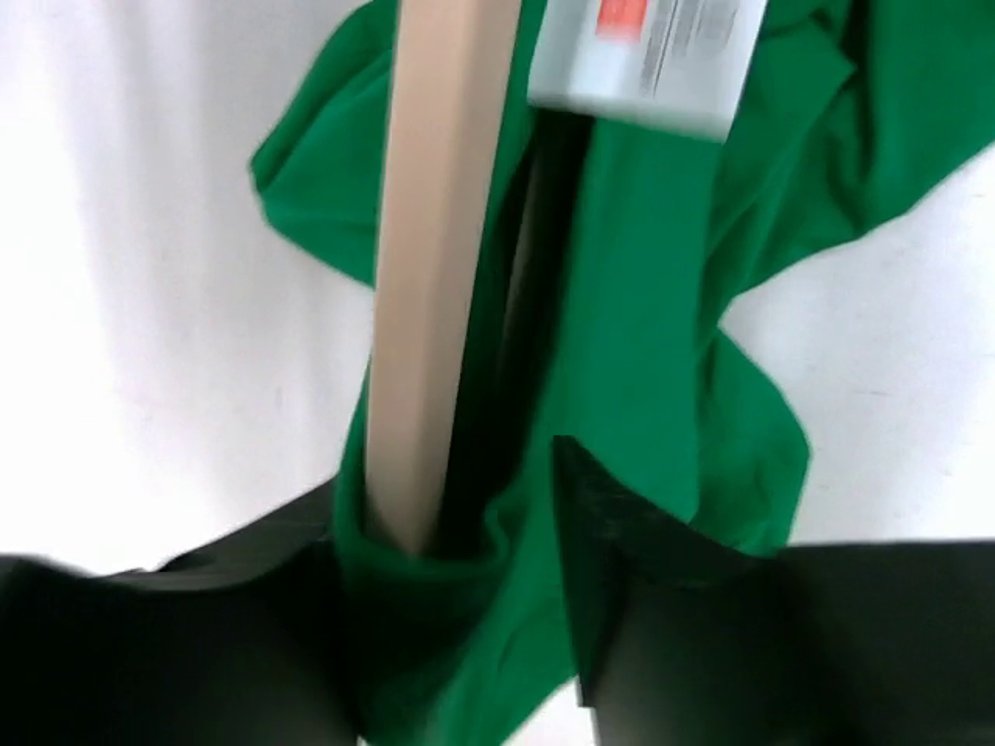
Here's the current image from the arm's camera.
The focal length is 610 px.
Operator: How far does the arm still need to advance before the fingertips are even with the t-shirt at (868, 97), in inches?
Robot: Something like 4.6 in.
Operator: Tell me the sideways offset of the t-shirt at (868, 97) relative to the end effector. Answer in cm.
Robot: My estimate is 12.7 cm right.
